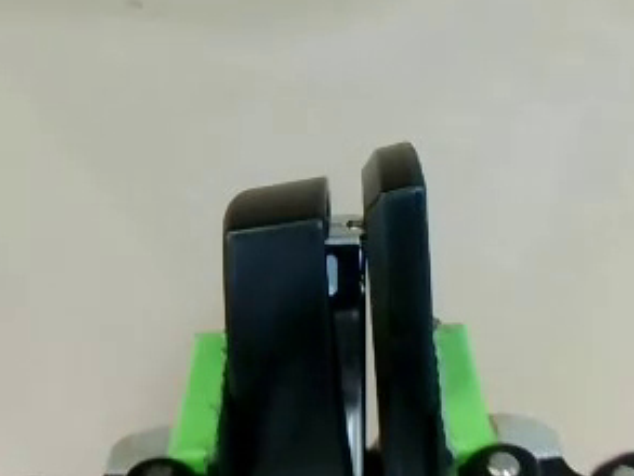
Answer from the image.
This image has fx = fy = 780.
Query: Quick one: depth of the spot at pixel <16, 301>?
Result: ~37.1 centimeters
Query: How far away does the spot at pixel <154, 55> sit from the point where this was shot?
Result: ~36.3 centimeters
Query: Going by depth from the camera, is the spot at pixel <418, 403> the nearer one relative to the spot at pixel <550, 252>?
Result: yes
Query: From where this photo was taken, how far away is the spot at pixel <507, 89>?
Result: ~36.0 centimeters
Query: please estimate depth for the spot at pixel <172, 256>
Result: ~36.8 centimeters
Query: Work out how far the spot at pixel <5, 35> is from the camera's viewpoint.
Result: ~36.3 centimeters
